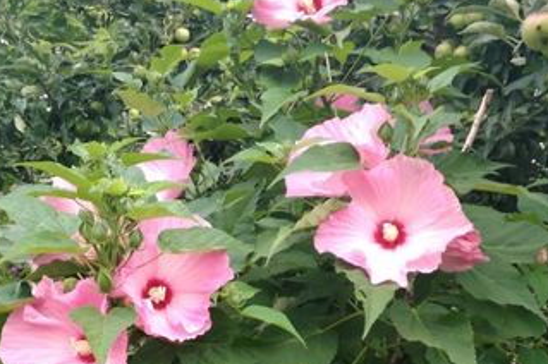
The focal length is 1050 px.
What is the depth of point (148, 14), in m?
2.358
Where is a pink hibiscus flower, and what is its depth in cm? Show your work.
Location: (394, 220)
Opposite edges: (316, 249), (457, 198)
Apparent span = sqrt((457 - 316)^2 + (249 - 198)^2) = 150 px
Physical span ≈ 16.1 cm
Distance = focal length * physical span / apparent span = 1050 * 16.1 / 150 = 112.7 cm
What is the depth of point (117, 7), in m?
2.450
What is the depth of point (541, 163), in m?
1.834
